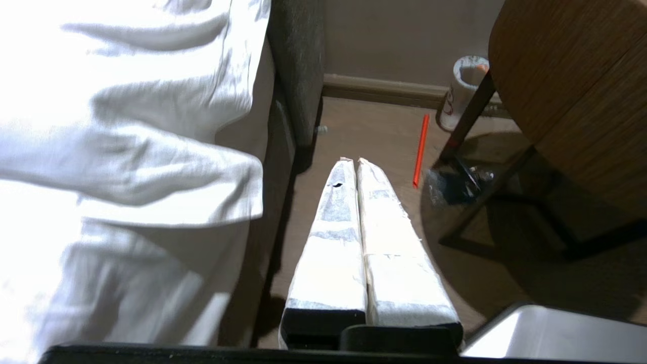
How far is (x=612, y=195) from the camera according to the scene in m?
0.331

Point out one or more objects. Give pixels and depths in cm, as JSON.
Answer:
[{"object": "white bedding", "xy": [127, 152], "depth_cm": 20.4}, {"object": "orange straw", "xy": [419, 152], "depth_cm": 90.1}, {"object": "paper cup", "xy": [462, 91], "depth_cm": 76.1}]

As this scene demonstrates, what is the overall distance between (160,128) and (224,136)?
0.278 ft

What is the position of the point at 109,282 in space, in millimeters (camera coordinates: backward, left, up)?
(-223, 145, -65)

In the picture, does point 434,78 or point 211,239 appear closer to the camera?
point 211,239

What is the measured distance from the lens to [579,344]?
1.532ft

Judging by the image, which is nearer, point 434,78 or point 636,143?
point 636,143

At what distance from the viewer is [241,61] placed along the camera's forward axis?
302 millimetres

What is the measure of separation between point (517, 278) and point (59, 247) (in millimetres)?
850

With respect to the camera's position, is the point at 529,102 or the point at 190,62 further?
the point at 529,102

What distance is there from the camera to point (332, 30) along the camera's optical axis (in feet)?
2.588

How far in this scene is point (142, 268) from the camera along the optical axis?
0.800 feet

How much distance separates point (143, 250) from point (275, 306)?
536mm

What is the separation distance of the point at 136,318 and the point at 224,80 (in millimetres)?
198

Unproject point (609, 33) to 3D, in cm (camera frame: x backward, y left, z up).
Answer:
(-25.3, -22.3, 12.0)

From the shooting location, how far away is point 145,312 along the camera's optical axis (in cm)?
25.1

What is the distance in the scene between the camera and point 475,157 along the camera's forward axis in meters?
0.886

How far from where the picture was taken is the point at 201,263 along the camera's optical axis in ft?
1.017
